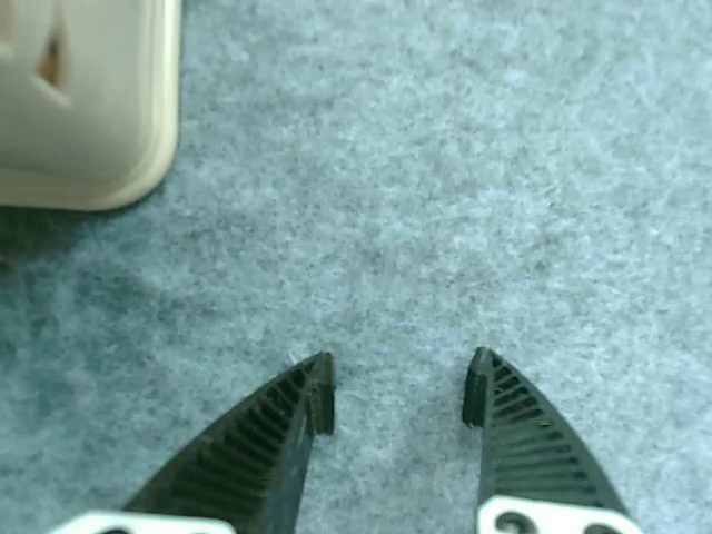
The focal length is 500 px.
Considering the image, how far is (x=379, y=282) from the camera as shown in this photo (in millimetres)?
129

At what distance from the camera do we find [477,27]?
0.432 feet

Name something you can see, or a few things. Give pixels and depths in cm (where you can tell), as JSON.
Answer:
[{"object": "carpet", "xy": [502, 168], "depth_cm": 13.2}, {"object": "basket", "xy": [89, 112]}]

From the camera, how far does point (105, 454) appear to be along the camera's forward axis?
12.3 centimetres

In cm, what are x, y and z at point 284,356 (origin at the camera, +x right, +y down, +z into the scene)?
(-2.2, 2.3, 12.7)

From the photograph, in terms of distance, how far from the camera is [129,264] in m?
0.125

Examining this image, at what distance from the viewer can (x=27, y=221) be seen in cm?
12.3

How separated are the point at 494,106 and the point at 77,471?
13.9 centimetres

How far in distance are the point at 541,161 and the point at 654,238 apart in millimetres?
37

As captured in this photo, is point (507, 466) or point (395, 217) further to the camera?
point (395, 217)

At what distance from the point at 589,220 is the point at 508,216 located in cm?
2.2

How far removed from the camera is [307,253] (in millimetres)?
128

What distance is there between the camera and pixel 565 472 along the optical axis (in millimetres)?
81

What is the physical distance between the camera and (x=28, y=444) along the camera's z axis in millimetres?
122

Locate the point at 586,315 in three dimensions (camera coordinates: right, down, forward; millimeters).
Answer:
(57, 13, 133)

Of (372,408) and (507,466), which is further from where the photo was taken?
(372,408)

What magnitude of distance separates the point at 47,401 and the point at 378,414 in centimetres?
8.1
